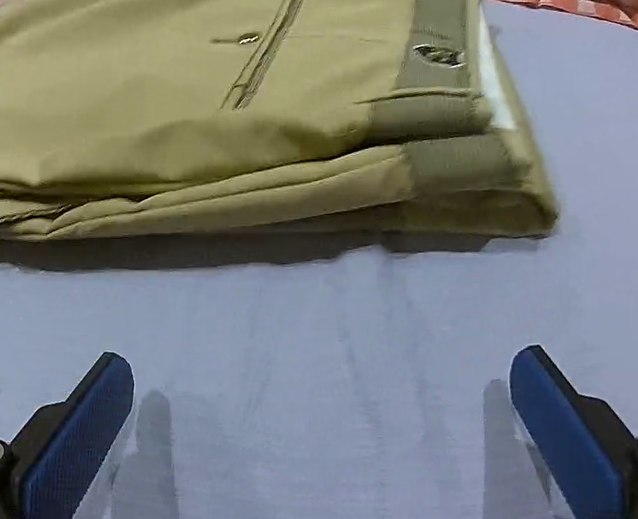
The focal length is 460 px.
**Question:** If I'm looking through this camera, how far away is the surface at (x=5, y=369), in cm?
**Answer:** 12.4 cm

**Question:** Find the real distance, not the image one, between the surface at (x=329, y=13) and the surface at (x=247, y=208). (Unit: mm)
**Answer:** 140 mm

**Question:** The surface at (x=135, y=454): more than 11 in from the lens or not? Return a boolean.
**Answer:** False

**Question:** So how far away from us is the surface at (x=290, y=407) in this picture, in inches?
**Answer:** 4.7 in

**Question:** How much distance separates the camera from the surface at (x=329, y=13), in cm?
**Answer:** 21.2 cm

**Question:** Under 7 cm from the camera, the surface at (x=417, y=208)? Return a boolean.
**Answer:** False

